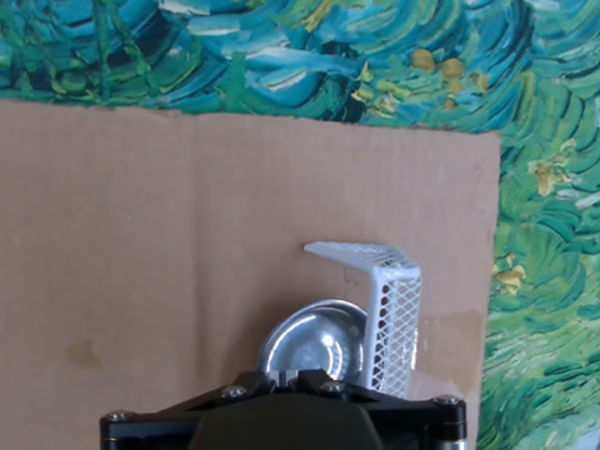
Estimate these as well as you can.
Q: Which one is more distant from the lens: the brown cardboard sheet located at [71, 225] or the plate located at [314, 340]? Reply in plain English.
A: Comparing the plate located at [314, 340] and the brown cardboard sheet located at [71, 225], the more distant object is the plate.
